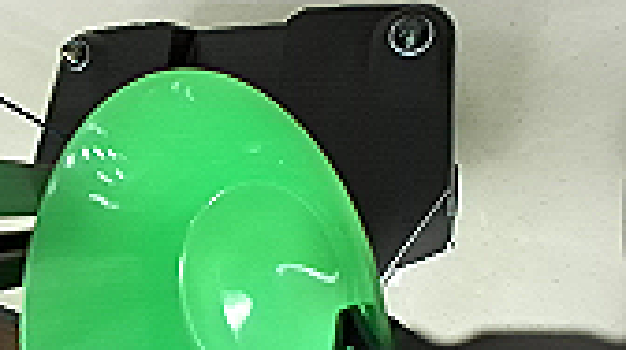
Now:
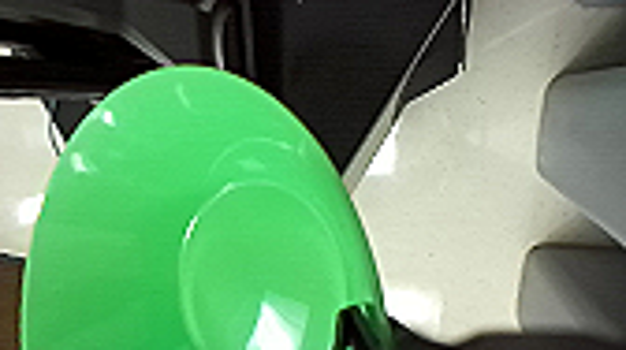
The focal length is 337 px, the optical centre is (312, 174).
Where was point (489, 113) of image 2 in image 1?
[479, 277]
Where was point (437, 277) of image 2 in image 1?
out of view
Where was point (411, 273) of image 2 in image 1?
out of view
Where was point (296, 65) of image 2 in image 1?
hidden
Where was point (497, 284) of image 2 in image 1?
out of view
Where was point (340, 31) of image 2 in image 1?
hidden
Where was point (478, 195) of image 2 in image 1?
out of view
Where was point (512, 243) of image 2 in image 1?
out of view
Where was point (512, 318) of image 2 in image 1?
out of view
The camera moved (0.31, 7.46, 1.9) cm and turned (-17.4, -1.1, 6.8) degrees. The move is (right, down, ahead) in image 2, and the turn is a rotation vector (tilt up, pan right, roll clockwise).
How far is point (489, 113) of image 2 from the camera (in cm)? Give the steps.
Match in image 1: (479, 277)
Lens distortion: small
Without the rotation = (479, 277) rotated by (17.4, 1.1, -6.8) degrees = (486, 152)
Parallax in y = 152 − 113 = 39 px
Pixels from centre = 152 − 174 = -22 px
Depth = (focal length × move down − pixels from centre × move ahead) ÷ parallax = (337 × 7.46 − (-22) × 1.9) ÷ 39 = (2514.02 − (-41.8)) ÷ 39 = 2555.82 ÷ 39 = 65.5 cm
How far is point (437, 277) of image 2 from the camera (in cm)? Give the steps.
Match in image 1: out of view, so can't triangulate
Estimated depth ≈ 74.3 cm
